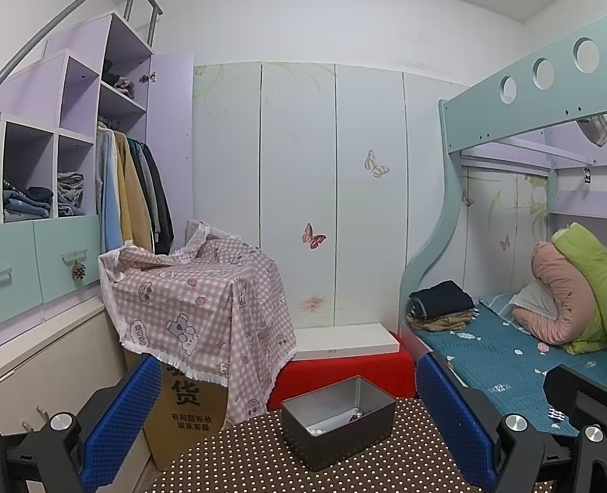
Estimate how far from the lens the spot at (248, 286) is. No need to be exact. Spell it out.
One hundred six centimetres.
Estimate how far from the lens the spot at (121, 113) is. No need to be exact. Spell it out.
One hundred thirty-six centimetres.
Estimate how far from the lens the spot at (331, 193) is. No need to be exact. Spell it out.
One hundred sixty-seven centimetres.
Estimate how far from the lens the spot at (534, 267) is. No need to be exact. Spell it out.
One hundred forty-one centimetres.
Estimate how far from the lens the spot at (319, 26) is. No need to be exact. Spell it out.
One hundred fifty-six centimetres.
